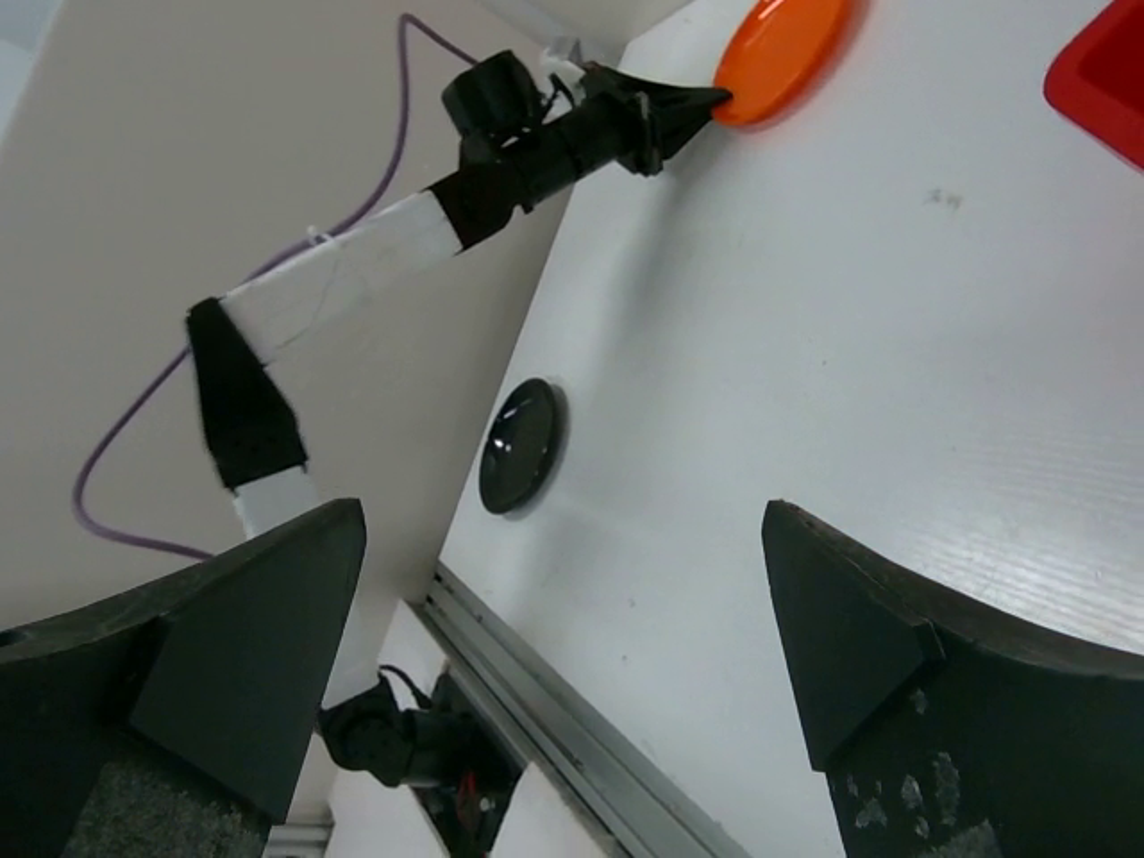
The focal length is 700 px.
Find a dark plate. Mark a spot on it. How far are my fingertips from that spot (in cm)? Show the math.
Where the fingertips would meet: pixel (560, 514), depth ≈ 14.9 cm
Dark plate: pixel (521, 449), depth ≈ 74.8 cm
Forward = object depth − fingertip depth = 74.8 − 14.9 = 59.9 cm
Right of the fingertips ≈ -6.5 cm
Down from the fingertips ≈ 0.8 cm
Distance = √(forward² + right² + down²) = √(59.9² + (-6.5)² + 0.8²) = 60.3 cm
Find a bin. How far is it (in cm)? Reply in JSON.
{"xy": [1100, 81], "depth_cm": 27.4}
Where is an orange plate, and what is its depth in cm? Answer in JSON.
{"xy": [782, 54], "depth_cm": 58.5}
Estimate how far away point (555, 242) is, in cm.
88.1
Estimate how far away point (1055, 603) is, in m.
0.288
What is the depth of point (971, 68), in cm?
41.8
